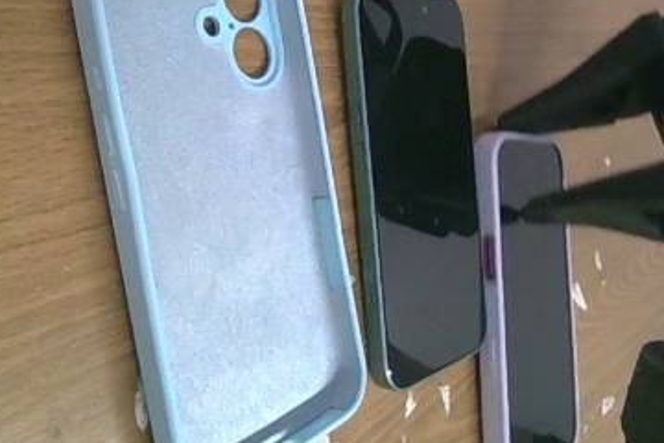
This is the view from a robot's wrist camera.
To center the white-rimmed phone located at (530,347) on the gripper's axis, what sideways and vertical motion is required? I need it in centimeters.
10.9 cm right, 14.9 cm down
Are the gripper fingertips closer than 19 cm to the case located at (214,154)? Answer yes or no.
yes
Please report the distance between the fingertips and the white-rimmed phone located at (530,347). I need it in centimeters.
25.3 cm
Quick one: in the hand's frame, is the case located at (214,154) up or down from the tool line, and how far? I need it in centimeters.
2.3 cm down
